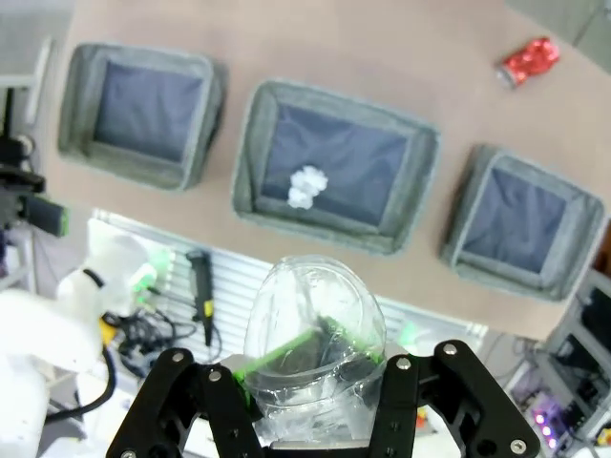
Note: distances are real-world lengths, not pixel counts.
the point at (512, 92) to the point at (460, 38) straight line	13 centimeters.
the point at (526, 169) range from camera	52 centimeters.
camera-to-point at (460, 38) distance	48 centimeters.
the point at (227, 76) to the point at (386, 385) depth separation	44 centimeters.
